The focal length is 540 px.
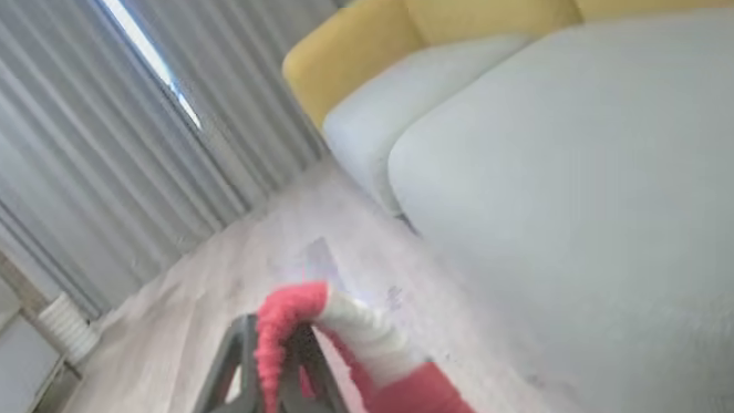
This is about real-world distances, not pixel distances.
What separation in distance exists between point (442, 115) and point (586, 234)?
2.398 ft

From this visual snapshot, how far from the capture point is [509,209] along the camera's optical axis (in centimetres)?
81.3

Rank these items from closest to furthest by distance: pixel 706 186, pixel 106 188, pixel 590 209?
pixel 706 186 < pixel 590 209 < pixel 106 188

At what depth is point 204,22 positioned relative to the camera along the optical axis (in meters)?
3.27

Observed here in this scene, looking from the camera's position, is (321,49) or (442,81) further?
(321,49)

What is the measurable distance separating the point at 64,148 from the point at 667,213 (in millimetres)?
3435

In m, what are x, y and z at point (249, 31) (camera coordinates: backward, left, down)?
(-3.331, 0.703, -1.034)

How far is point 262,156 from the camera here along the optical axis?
3.48m

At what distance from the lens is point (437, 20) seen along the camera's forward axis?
2334 millimetres

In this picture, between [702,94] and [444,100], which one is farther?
[444,100]

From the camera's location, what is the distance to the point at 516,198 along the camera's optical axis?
824mm

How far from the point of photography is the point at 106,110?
323.9cm

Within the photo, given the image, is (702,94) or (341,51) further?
(341,51)

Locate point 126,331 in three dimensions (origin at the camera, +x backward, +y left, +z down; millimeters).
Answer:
(-2748, 1305, 674)

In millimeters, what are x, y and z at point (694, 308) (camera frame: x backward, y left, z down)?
(-498, -274, 88)

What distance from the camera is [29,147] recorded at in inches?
124.79

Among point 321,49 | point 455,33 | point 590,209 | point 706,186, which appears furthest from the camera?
point 321,49

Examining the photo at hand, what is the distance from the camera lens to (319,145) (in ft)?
11.60

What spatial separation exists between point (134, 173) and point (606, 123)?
3.09 m

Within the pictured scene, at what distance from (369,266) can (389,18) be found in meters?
1.31

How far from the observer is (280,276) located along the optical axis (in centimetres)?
213.1

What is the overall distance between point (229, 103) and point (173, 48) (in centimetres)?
45.9

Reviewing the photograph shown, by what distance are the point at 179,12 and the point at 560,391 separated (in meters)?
3.06
